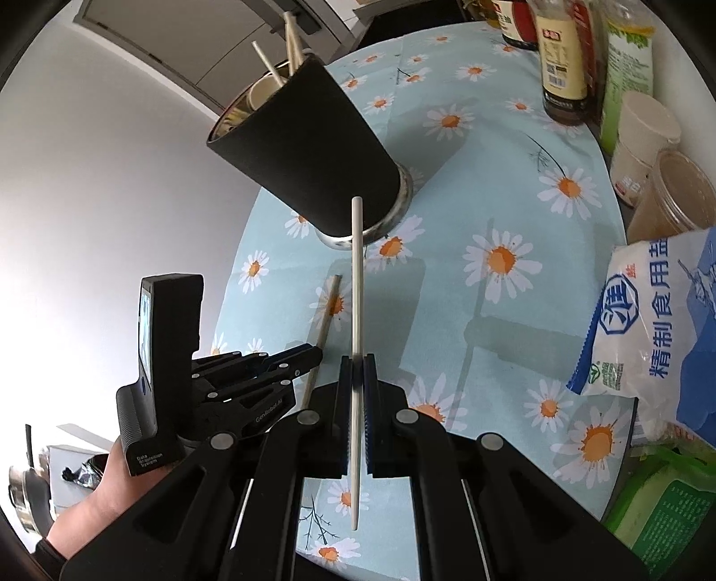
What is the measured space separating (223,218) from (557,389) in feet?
5.485

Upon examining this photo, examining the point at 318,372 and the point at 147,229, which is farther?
the point at 147,229

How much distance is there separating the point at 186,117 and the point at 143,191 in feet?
1.704

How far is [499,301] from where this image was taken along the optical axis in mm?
185

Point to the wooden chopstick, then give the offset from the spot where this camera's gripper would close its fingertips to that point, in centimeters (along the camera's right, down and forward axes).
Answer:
(324,317), offset (-3.0, -1.6, 13.5)

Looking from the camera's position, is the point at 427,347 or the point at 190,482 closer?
the point at 190,482

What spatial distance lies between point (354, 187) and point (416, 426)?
0.620 ft

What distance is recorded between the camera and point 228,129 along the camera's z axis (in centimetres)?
18.7

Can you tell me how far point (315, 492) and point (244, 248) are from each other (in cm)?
33.2

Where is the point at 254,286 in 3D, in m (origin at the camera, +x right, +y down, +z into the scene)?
(-0.129, -0.013, 0.338)

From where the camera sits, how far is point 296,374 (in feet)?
0.689

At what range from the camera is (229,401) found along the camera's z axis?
0.484 ft

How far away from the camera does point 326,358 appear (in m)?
0.249

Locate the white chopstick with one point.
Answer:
(356, 286)

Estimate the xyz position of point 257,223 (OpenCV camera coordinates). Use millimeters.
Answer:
(-144, -108, 380)

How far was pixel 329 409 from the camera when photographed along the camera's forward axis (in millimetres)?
84

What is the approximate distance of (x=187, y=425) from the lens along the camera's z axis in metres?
0.118

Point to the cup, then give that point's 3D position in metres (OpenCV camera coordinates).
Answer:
(308,147), at (-0.032, -0.102, 0.167)

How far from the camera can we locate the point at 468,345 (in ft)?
0.617

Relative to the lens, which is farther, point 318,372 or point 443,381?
point 318,372
